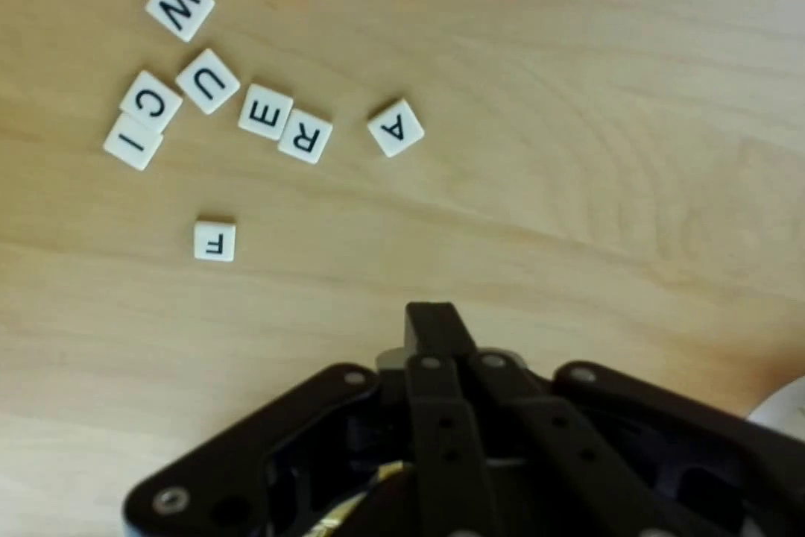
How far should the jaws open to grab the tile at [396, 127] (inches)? 0.8in.
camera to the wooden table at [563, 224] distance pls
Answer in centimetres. 26.6cm.
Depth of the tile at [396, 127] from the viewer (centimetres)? 23.1cm.
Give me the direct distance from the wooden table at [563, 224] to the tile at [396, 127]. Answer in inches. 3.9in.
